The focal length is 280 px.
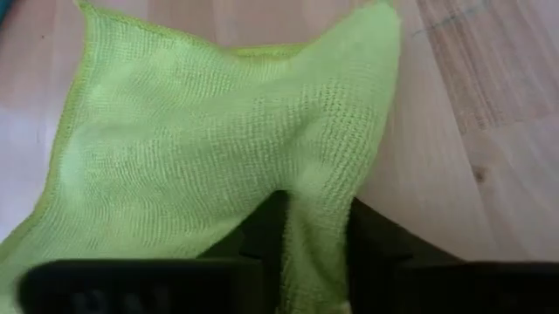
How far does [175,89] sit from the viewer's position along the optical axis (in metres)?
0.135

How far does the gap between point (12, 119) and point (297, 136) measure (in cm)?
19.9

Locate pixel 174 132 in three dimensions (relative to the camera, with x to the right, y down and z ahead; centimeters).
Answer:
(-4.6, -1.2, 12.2)

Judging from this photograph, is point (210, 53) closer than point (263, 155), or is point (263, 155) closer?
point (263, 155)

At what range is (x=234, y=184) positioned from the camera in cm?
11.5

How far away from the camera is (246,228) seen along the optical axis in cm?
7.4

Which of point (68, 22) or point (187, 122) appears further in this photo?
point (68, 22)

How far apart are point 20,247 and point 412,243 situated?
194 millimetres

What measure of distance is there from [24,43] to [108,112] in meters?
0.110

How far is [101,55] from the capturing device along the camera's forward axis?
0.154m

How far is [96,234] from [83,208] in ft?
0.052

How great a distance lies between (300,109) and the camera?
0.339 ft

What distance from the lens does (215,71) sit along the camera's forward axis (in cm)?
12.8

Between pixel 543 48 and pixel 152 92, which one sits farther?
pixel 152 92

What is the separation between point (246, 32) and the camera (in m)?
0.132

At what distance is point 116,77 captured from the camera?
148 mm

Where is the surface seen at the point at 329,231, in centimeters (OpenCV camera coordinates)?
(1.6, 2.4, 9.4)

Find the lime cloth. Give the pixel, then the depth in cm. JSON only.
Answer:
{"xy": [319, 235], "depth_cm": 9.6}
